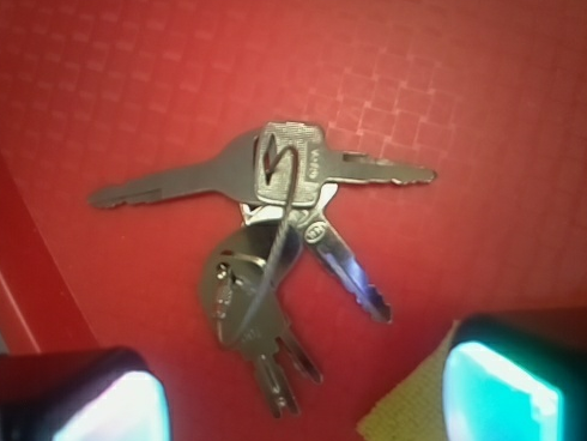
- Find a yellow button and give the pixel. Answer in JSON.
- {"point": null}
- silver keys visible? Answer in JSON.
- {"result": true}
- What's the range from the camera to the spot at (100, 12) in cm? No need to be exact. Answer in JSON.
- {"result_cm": 12}
